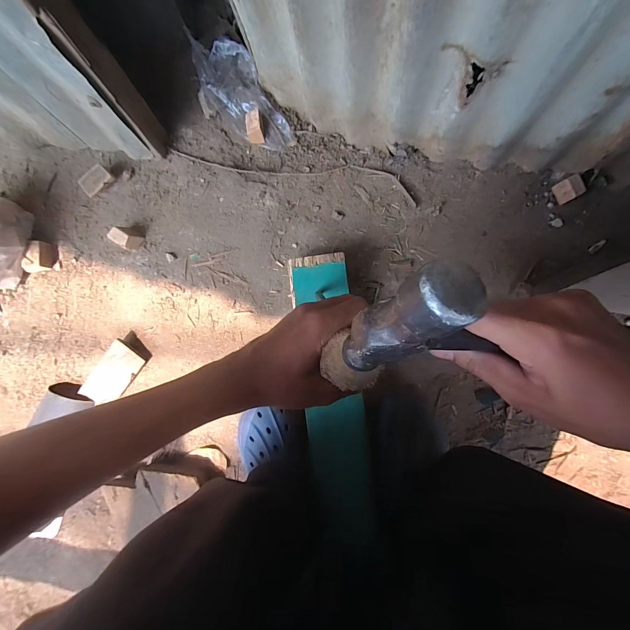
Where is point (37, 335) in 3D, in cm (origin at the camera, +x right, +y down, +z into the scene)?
(-51.5, 3.8, 58.3)

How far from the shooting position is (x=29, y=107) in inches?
18.95

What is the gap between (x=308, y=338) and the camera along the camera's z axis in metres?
0.237

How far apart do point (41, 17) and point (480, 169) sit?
618 mm

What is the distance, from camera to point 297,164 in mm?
585

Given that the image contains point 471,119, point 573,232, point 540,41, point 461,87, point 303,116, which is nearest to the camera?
point 540,41

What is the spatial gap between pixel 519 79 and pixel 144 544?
0.632 meters

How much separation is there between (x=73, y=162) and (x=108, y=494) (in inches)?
23.87

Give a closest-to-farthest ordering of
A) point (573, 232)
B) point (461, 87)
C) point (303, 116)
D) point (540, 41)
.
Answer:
point (540, 41) < point (461, 87) < point (573, 232) < point (303, 116)

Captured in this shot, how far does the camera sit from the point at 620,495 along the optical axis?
0.513 metres

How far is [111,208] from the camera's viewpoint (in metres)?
0.582

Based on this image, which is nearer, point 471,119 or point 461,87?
point 461,87

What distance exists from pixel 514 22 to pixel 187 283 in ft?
1.809

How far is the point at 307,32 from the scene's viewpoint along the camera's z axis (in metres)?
0.401

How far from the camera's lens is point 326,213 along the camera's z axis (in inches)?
22.29

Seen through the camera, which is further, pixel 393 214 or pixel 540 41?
pixel 393 214

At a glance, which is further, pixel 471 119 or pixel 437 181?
pixel 437 181

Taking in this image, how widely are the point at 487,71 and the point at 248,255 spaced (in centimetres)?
41.6

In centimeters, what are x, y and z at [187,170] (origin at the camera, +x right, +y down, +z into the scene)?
(-23.5, -26.7, 57.9)

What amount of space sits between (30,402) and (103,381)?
15.9 cm

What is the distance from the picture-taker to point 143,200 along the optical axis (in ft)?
1.906

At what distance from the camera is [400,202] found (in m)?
0.559

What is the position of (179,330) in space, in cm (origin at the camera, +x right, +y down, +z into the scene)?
(-24.5, 2.8, 56.7)
